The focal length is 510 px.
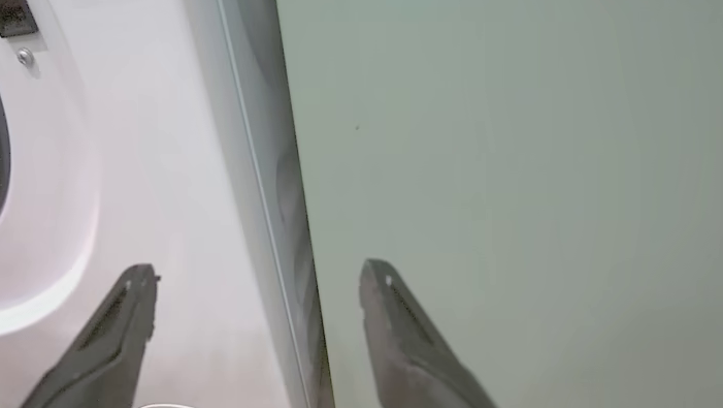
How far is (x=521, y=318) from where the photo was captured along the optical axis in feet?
1.149

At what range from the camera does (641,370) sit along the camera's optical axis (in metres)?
0.386

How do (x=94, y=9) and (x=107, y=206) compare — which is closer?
(x=94, y=9)

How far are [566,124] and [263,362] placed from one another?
260mm

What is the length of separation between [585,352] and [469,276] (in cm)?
11.0

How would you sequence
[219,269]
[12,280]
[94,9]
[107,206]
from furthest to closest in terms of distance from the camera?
[12,280] → [219,269] → [107,206] → [94,9]

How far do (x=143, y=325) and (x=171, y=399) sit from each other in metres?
0.393

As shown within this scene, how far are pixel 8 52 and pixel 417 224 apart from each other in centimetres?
24.5

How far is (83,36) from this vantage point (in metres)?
0.214

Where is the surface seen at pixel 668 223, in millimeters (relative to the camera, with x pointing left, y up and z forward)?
(-160, -11, 302)

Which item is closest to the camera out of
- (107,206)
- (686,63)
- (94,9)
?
(94,9)

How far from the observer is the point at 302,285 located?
1.192 ft

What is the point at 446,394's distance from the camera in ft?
0.244

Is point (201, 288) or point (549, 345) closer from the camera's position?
point (201, 288)

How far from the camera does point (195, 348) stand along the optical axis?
0.371m

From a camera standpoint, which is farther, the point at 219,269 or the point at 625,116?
the point at 219,269

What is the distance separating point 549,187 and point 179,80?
0.196 m

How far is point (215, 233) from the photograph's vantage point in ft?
0.966

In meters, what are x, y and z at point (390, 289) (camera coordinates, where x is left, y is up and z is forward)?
(-0.005, -0.016, 0.095)

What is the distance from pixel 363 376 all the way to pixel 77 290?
0.223 meters

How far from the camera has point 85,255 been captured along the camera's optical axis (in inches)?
12.26

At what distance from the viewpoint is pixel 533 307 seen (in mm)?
344

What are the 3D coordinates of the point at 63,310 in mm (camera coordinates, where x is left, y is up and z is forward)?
(224, -83, 347)
